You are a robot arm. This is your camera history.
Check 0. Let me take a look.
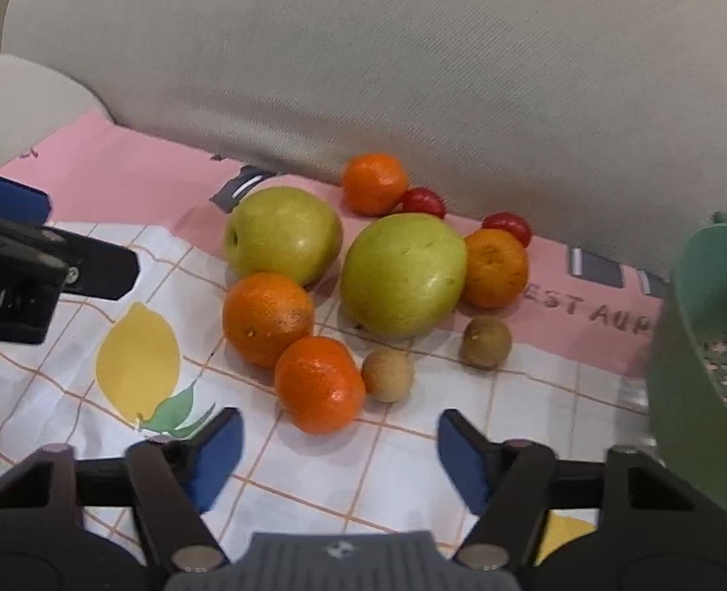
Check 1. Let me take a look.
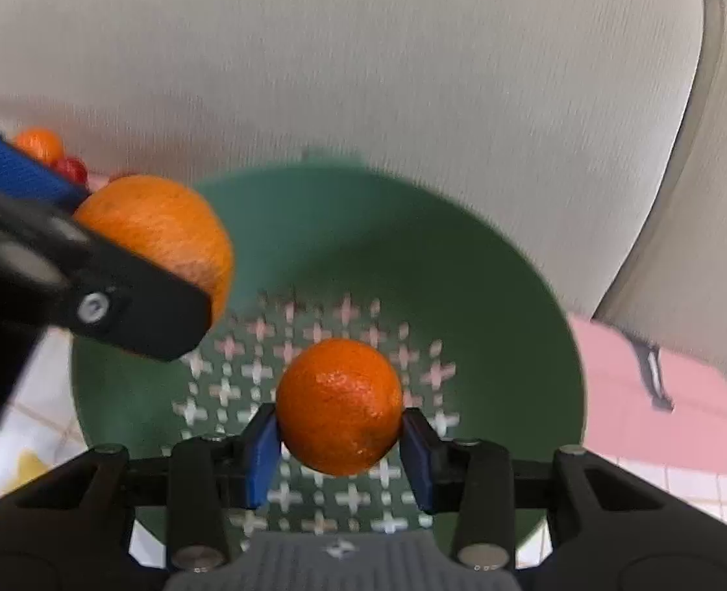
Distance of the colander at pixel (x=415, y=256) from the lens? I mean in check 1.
9.3 inches.
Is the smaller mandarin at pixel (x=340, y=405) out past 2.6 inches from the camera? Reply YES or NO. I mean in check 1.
YES.
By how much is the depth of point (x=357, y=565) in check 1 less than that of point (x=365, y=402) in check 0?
6.9 inches.
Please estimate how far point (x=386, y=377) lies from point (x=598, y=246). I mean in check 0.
7.9 inches.
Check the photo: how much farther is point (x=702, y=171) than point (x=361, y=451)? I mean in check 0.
2.2 inches.
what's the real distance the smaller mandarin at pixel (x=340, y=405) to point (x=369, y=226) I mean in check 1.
5.1 inches.
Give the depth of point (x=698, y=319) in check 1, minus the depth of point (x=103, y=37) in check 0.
-4.9 inches.
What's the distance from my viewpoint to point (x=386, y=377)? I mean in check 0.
9.0 inches.
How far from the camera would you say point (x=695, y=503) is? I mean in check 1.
8.5 inches.
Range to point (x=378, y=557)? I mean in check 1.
2.3 inches.
